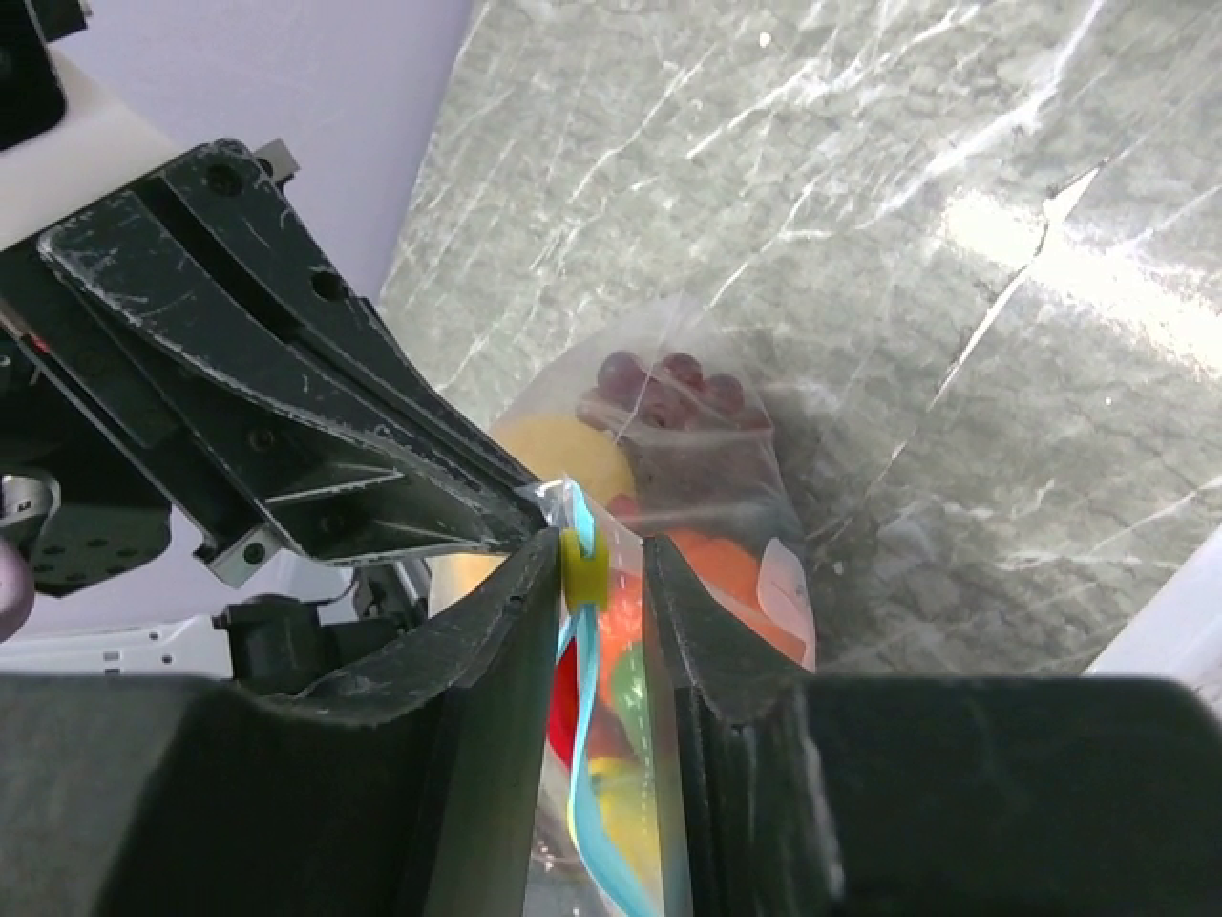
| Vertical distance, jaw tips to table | 189 mm |
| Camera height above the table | 285 mm |
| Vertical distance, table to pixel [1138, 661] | 108 mm |
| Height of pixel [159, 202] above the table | 255 mm |
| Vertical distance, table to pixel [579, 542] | 184 mm |
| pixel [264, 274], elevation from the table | 235 mm |
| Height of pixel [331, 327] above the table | 222 mm |
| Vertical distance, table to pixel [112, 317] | 263 mm |
